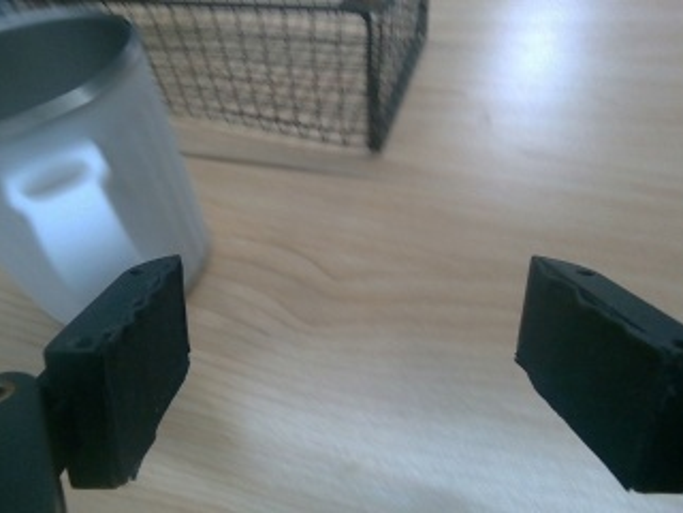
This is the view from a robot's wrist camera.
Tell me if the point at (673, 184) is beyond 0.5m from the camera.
no
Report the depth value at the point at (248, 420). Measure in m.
About 0.169m.
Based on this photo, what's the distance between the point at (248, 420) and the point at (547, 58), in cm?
Just about 29.5cm.
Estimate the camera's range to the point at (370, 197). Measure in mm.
Looks like 239mm.
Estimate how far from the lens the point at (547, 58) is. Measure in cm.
Estimated at 31.5cm.
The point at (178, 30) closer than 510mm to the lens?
yes
